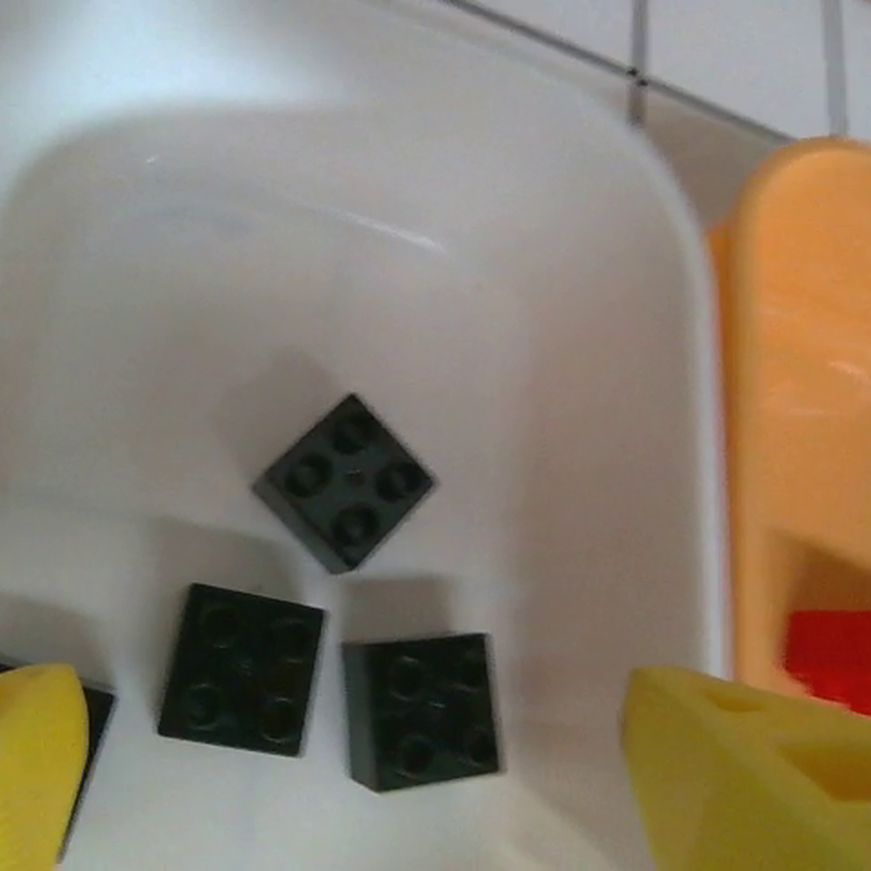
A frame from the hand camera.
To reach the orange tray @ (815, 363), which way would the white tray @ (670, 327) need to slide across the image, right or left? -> right
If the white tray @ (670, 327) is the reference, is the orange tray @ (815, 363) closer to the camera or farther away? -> farther
